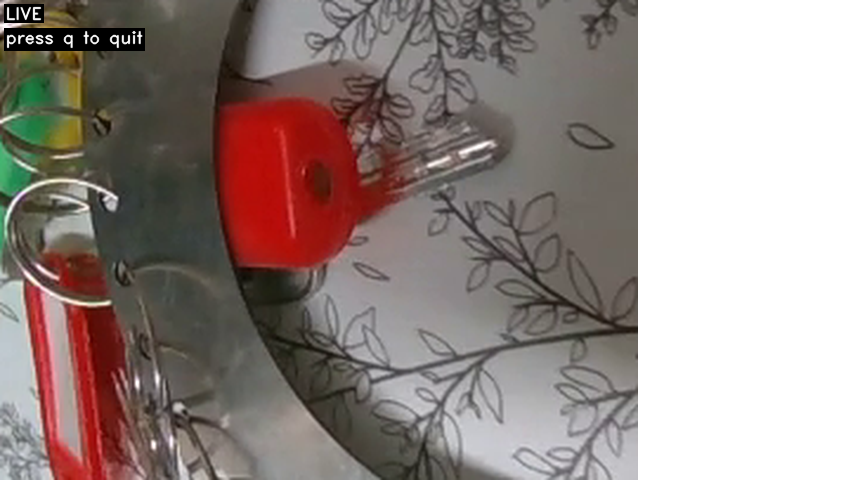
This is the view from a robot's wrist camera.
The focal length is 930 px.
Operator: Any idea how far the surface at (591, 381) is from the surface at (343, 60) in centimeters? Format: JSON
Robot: {"estimate_cm": 5}
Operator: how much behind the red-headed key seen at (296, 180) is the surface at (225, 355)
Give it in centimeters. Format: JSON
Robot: {"estimate_cm": 2}
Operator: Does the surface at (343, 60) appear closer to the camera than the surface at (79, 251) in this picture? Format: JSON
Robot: {"estimate": true}
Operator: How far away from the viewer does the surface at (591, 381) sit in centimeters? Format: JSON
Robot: {"estimate_cm": 11}
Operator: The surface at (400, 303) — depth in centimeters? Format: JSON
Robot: {"estimate_cm": 12}
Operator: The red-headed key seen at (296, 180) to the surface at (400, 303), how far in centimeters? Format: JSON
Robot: {"estimate_cm": 2}
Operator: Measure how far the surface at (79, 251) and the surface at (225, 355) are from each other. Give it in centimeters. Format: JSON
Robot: {"estimate_cm": 4}
